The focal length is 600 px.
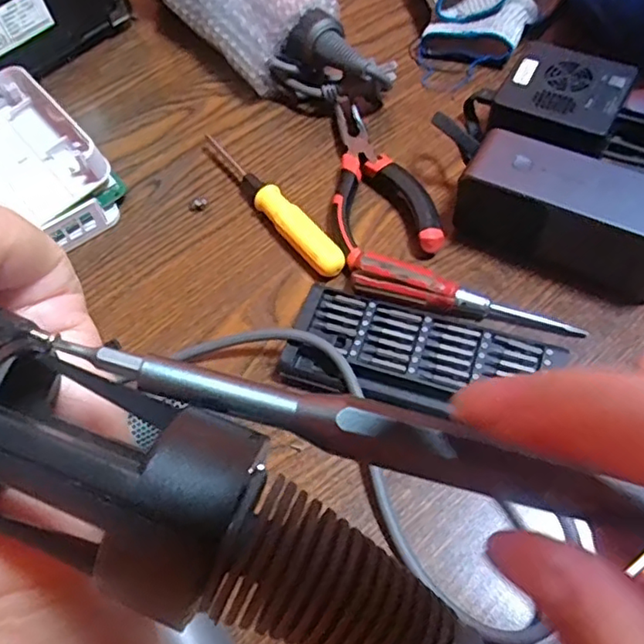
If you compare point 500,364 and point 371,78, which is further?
point 371,78

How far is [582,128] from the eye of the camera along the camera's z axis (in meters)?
0.38

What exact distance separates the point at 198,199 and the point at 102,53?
0.22 metres

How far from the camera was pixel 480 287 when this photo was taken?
1.265 feet

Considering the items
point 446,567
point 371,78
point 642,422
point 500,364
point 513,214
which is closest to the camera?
point 642,422

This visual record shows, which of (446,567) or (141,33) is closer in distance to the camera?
(446,567)

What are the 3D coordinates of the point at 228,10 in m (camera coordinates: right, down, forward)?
(-0.073, -0.242, 0.467)

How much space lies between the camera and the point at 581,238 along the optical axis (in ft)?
1.20

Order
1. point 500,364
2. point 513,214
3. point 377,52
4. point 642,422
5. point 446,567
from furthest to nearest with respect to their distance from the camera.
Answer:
1. point 377,52
2. point 513,214
3. point 500,364
4. point 446,567
5. point 642,422

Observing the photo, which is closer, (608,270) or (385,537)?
(385,537)

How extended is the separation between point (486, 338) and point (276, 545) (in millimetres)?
276

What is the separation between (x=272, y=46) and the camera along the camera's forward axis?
455 mm

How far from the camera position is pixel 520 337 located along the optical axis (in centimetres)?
36.2

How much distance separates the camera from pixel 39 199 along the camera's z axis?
16.69 inches

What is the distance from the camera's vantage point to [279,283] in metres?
0.40

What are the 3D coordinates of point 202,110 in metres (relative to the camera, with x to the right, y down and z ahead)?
(-0.097, -0.172, 0.489)

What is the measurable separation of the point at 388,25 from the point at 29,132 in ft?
1.03

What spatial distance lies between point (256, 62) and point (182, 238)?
0.15 m

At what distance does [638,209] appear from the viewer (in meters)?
0.34

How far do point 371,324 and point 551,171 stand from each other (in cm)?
14.2

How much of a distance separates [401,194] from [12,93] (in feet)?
0.99

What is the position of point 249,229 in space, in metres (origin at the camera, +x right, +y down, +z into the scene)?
(-0.051, -0.065, 0.423)

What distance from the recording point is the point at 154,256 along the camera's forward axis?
1.368 ft
